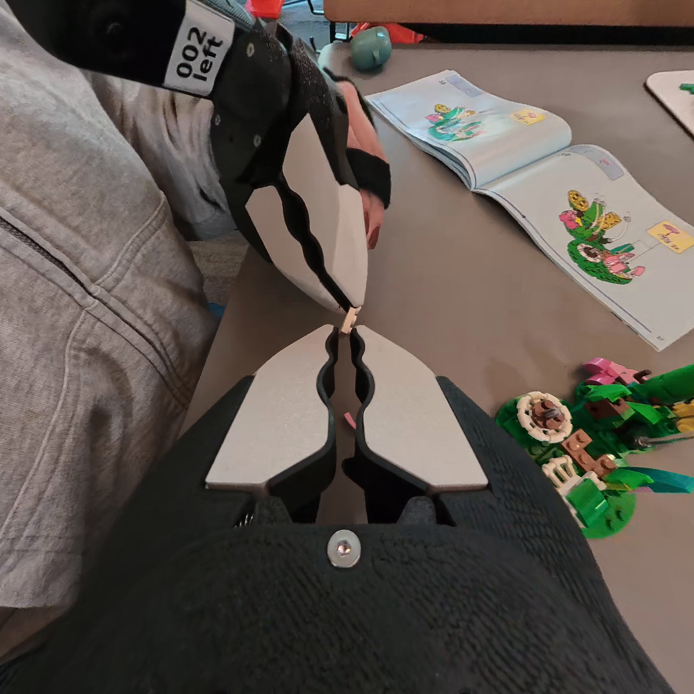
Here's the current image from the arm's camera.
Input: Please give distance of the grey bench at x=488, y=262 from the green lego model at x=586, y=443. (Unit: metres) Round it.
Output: 0.14 meters
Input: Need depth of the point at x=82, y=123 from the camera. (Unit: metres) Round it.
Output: 0.17 meters
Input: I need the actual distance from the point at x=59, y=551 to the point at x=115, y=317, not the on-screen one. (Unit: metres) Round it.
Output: 0.11 meters
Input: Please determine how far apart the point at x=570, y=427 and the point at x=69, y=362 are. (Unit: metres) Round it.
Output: 0.26 meters
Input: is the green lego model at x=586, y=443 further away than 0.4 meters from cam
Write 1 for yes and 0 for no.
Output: 0
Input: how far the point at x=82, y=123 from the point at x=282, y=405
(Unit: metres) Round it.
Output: 0.21 meters
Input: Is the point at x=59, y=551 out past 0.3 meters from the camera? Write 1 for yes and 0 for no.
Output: 0
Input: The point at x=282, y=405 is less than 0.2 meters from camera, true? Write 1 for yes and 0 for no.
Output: 1
